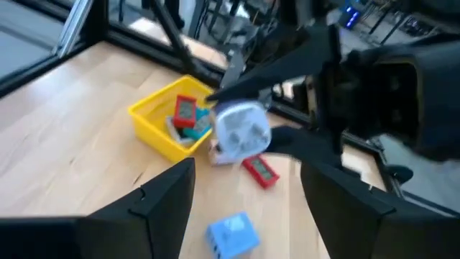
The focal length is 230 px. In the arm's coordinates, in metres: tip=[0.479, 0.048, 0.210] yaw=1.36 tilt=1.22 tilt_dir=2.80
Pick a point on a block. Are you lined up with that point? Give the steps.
Block: at (241, 129)
Where the gripper would land if lowered straight down: below the image
Gap right in the image ~ -0.001 m
Gap up in the image ~ 0.030 m
Image right, in the arm's axes = (cos(yaw), sin(yaw)) = (cos(1.36), sin(1.36)) = (0.209, 0.978)
Image up, in the arm's axes = (-sin(yaw), cos(yaw)) = (-0.978, 0.209)
Move = gap right * image right + gap up * image up = -0.001 * (0.209, 0.978) + 0.030 * (-0.978, 0.209) = (-0.030, 0.005) m
New position = tip + move = (0.479, 0.048) + (-0.030, 0.005) = (0.449, 0.053) m
Length of the move = sqrt((-0.030)**2 + 0.005**2) = 0.030 m
Lined up (within 0.02 m)? 0.030 >= 0.02, so no
